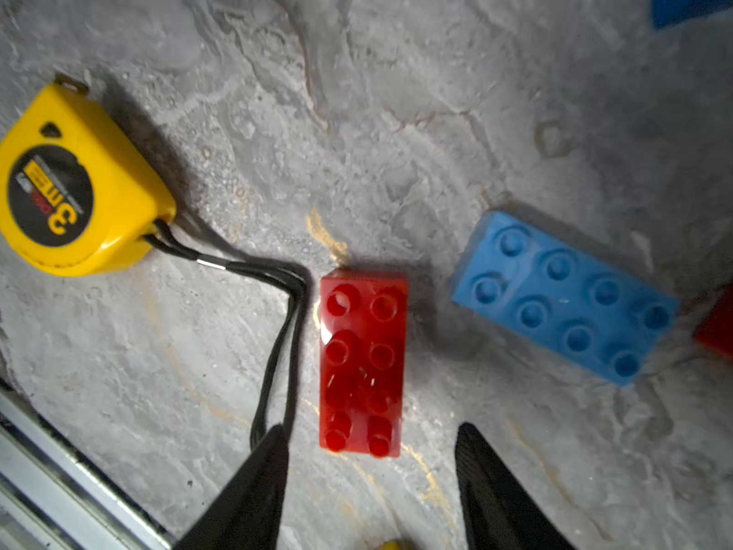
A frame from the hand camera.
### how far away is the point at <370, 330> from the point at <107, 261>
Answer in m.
0.104 meters

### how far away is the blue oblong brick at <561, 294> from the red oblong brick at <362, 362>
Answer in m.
0.072 meters

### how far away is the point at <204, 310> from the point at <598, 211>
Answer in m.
0.166 meters

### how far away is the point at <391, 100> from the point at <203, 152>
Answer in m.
0.081 meters

